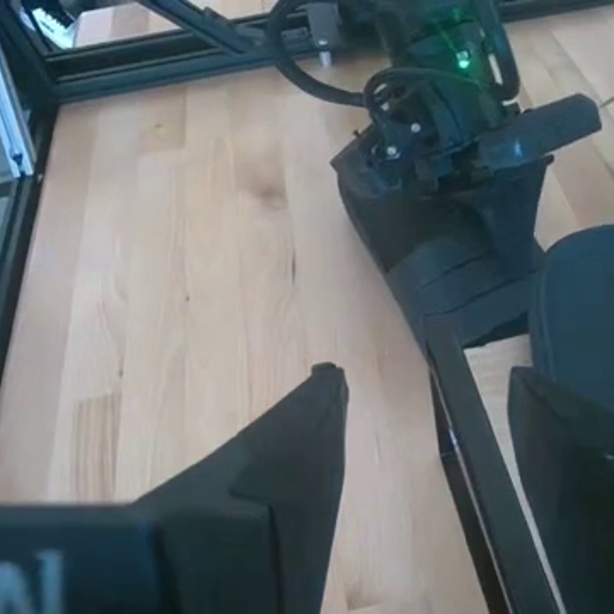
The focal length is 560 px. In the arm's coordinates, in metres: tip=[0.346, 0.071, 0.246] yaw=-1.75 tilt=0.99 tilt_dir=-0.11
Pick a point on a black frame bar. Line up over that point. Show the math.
Black frame bar: at (456, 418)
Where the gripper would land: (448, 600)
Offset right in the image ≈ 0.006 m
Offset up in the image ≈ 0.033 m
Image right, in the arm's axes = (cos(yaw), sin(yaw)) = (cos(-1.75), sin(-1.75)) = (-0.178, -0.984)
Image up, in the arm's axes = (-sin(yaw), cos(yaw)) = (0.984, -0.178)
Move = offset right × image right + offset up × image up = 0.006 × (-0.178, -0.984) + 0.033 × (0.984, -0.178) = (0.031, -0.012) m
New position = tip + move = (0.346, 0.071) + (0.031, -0.012) = (0.377, 0.059) m
Length of the move = √(0.031² + (-0.012)²) = 0.033 m
Lined up already (within 0.02 m)? 0.033 ≥ 0.02, so no
